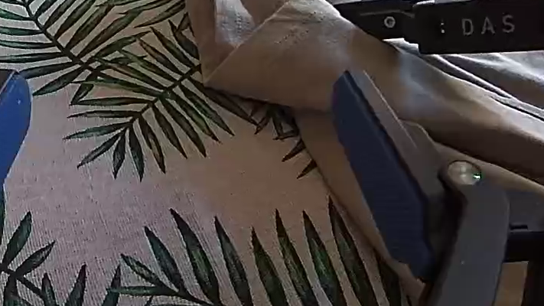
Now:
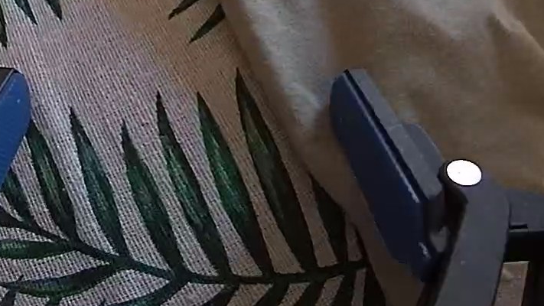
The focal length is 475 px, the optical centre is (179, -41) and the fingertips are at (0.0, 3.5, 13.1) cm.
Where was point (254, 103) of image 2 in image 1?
[341, 218]
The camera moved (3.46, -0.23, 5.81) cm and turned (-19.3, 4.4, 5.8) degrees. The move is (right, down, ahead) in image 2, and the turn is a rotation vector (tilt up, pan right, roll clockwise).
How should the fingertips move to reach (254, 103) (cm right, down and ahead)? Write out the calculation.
Match in image 1: (341, 218)
Lens distortion: too large to triangulate
Depth ~ 11.8 cm
Right of the camera = (x - centre x) * depth / focal length = (254 - 179) * 11.8 / 475 = 1.9 cm
Down from the camera = (y - centre y) * depth / focal length = (103 - (-41)) * 11.8 / 475 = 3.6 cm
From the fingertips = (right, down, depth) - fingertips = (1.9, 3.6, 11.8) - (0.0, 3.5, 13.1) = (1.9, 0.1, -1.3) cm
Between the fingers? yes
